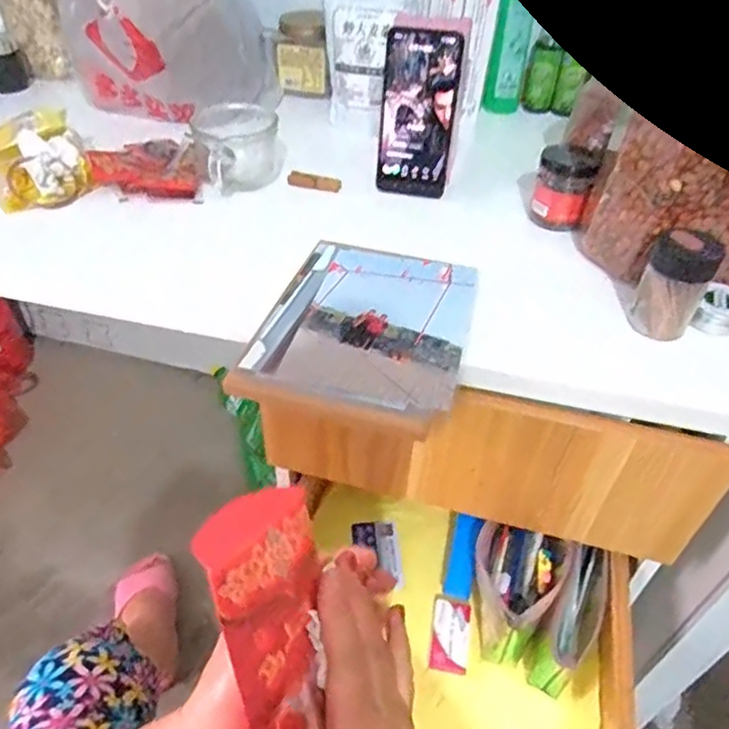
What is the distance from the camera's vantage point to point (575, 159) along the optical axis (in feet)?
1.951

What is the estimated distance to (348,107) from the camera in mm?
787

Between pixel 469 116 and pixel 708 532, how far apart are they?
58.4cm

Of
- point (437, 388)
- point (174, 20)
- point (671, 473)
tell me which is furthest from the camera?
point (174, 20)

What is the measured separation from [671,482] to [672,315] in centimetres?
13.5

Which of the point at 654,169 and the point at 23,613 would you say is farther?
the point at 23,613

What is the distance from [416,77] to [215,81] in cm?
30.1

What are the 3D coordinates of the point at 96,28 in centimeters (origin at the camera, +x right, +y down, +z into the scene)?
(-33.0, -41.3, 73.8)

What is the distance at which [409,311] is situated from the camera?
49.4 cm

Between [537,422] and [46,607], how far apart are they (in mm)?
1050

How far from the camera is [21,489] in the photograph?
1271 mm

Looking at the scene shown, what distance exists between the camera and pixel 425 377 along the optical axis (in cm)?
43.3

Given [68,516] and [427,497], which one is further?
[68,516]

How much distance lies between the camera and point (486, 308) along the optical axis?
27.53 inches

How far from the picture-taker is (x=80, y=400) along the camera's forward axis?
1.445 m

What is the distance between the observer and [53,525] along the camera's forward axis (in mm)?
1223

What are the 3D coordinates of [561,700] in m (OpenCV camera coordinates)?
(0.190, 0.325, 0.579)

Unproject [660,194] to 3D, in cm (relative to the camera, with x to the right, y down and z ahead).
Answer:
(24.4, -14.0, 49.4)

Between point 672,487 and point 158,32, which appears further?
point 158,32

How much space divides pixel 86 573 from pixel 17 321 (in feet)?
2.169

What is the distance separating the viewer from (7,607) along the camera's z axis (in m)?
1.112

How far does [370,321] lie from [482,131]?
540 mm

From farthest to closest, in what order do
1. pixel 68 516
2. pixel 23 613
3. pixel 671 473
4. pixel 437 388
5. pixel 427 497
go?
pixel 68 516 > pixel 23 613 > pixel 427 497 > pixel 671 473 > pixel 437 388
